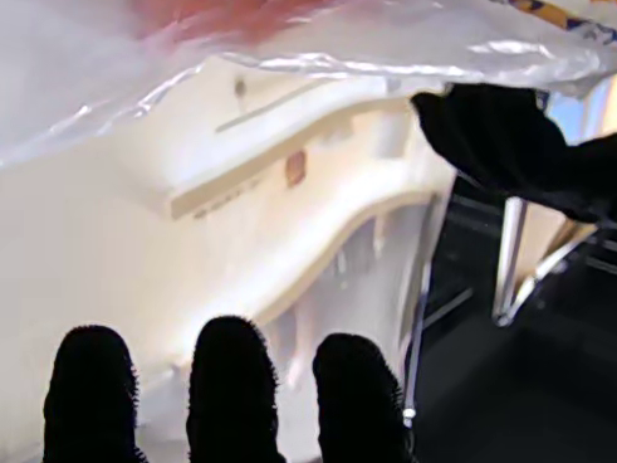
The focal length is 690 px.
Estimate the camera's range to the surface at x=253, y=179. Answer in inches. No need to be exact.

29 inches.

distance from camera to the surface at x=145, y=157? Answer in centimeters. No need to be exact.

61 centimeters.

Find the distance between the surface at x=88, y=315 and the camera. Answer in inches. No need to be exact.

23 inches.

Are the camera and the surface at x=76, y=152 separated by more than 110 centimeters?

No.

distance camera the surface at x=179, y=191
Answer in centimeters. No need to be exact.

65 centimeters.

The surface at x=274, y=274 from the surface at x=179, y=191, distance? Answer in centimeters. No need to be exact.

20 centimeters.

